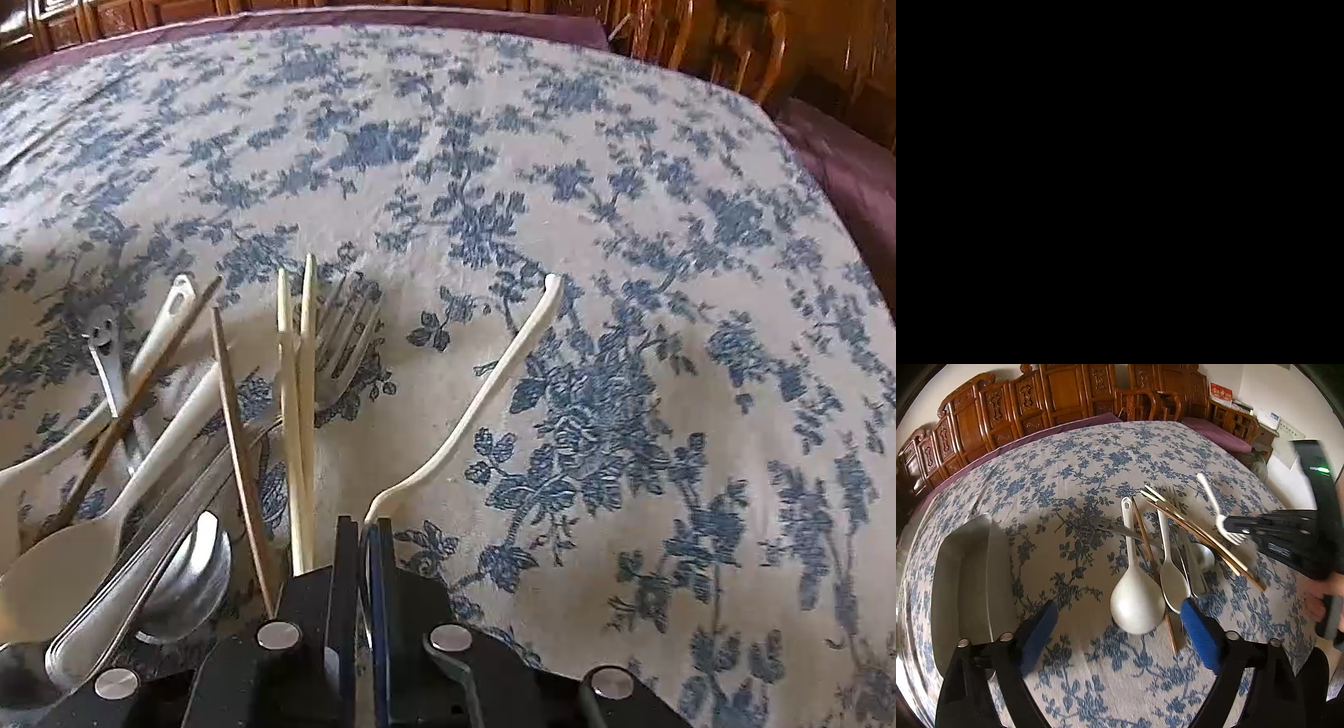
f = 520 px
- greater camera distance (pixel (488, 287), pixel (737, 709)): Pixel (488, 287)
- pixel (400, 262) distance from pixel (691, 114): 33.6 cm
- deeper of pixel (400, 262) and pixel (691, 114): Pixel (691, 114)
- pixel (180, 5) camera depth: 95.2 cm
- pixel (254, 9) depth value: 97.5 cm
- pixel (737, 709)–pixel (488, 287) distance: 19.2 cm
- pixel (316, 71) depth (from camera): 38.0 cm
